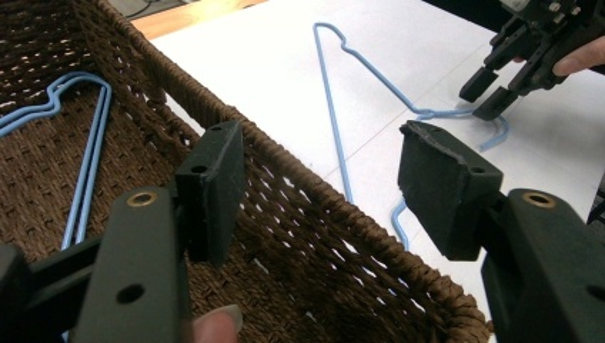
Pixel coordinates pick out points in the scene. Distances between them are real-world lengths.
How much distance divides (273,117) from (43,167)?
0.21 m

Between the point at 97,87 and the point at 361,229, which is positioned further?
the point at 97,87

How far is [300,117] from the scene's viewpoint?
1.094 ft

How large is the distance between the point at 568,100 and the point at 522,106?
0.241 ft

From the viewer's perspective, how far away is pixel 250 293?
21.3cm

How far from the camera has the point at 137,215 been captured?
0.230 feet

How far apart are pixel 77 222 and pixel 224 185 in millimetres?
207

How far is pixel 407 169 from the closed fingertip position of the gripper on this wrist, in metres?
0.03

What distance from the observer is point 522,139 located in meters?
0.35

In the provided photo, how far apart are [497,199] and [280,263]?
0.494 feet

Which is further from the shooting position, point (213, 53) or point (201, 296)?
point (213, 53)

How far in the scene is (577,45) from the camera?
26.9 cm

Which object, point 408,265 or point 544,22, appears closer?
point 408,265

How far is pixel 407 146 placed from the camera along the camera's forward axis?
112mm

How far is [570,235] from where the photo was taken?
2.51 inches

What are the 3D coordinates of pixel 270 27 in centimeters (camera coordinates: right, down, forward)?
(-4.6, -20.7, 44.5)

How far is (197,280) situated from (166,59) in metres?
0.15

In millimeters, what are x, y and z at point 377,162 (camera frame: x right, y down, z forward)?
(74, -9, 305)

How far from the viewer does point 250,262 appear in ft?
0.75

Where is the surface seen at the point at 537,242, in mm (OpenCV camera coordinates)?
(47, 14, 62)

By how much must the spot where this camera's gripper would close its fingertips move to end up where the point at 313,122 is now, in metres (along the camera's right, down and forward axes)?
(0.007, -0.048, 0.224)

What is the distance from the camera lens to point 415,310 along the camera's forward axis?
0.12 meters

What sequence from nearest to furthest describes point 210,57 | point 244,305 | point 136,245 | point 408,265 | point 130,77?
point 136,245
point 408,265
point 244,305
point 130,77
point 210,57

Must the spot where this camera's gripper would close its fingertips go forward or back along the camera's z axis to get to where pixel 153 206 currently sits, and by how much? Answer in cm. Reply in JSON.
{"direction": "back", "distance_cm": 3.5}

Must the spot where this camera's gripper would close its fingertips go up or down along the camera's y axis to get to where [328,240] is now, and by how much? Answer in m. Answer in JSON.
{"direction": "down", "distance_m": 0.037}

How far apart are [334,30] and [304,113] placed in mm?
193

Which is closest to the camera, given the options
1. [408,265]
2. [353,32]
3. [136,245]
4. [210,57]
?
[136,245]
